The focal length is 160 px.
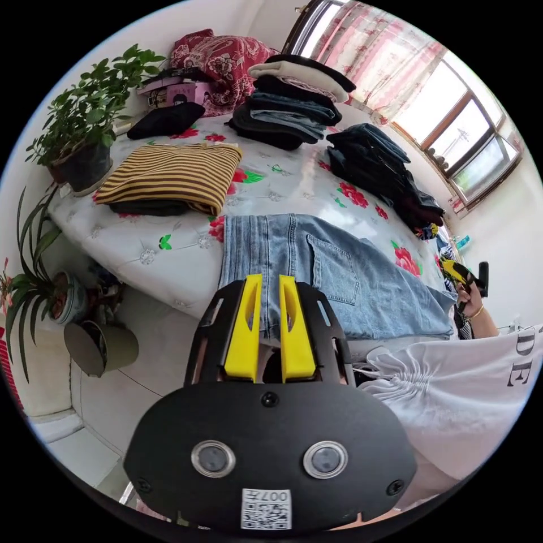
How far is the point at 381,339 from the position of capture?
0.399 metres

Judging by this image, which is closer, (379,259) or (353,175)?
(379,259)

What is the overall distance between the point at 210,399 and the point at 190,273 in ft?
1.111

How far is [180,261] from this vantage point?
0.334m

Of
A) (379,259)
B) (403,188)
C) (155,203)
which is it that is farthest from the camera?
(403,188)

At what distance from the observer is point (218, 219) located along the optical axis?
0.404 m

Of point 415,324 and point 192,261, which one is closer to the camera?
point 192,261

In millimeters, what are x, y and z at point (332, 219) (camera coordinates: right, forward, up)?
(207, 541, 204)

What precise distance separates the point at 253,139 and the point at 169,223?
62.3cm

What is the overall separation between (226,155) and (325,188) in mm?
423

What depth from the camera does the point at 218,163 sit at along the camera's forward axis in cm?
39.7

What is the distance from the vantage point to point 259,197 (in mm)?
477

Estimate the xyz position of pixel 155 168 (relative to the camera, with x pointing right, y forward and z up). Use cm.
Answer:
(-32.8, 30.0, 29.2)

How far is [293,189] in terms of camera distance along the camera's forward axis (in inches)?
21.28

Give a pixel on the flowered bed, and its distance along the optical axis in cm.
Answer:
(186,249), 34.7 cm

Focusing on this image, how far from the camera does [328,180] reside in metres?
0.655

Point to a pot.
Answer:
[99,344]

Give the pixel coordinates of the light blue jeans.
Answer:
[339, 276]

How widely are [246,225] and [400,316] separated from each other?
0.591 meters

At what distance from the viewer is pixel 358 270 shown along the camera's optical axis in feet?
1.418
